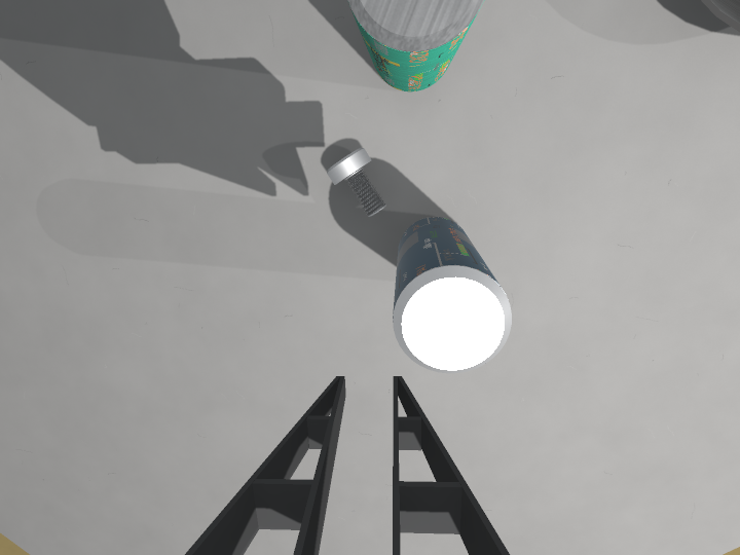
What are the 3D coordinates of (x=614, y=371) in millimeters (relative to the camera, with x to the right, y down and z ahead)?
(194, 75, 327)

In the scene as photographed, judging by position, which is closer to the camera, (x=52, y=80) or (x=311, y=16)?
(x=311, y=16)

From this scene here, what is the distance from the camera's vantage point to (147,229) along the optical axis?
323 millimetres

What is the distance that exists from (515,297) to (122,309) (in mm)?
321

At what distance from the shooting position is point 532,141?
28.0 centimetres

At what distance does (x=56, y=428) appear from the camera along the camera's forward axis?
0.393 meters

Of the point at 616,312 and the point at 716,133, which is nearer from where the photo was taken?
the point at 716,133

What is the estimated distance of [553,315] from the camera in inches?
12.48

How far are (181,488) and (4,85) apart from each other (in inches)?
14.55

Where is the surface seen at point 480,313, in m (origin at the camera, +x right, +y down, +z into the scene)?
(0.048, 0.016, 0.179)

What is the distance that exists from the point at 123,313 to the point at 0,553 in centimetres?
233.3

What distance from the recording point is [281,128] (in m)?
0.292

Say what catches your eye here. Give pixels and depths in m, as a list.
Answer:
- can (447,299): 0.179 m
- bolt (357,180): 0.279 m

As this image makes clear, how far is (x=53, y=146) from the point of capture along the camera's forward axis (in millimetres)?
309

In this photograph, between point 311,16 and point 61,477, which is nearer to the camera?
point 311,16

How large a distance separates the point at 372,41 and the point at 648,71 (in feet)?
0.673

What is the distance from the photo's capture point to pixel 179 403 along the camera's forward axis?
372mm

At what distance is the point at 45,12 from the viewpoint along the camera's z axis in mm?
281
